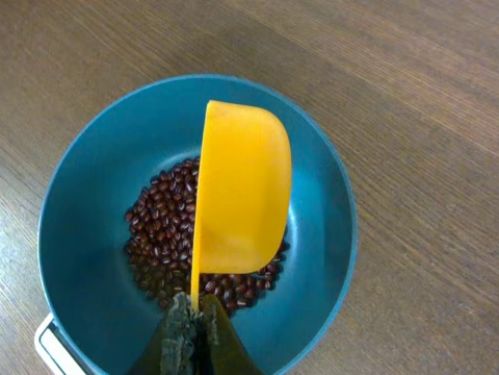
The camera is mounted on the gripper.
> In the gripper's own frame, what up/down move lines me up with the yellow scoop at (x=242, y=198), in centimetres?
Up by 2.6 centimetres.
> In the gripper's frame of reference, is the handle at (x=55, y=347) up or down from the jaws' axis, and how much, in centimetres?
Down by 14.8 centimetres.
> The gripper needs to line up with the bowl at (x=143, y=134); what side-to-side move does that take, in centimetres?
Left by 3.8 centimetres.
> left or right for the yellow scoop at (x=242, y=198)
Right.
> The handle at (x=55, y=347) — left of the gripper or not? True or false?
True.
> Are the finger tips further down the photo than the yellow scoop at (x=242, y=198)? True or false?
True.
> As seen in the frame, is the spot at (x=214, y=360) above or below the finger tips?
Below.
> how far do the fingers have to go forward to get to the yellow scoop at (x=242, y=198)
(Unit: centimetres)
2.0 centimetres.
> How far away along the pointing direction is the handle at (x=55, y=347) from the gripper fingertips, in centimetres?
11.1 centimetres.
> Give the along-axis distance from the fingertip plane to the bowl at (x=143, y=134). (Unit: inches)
5.9 inches.
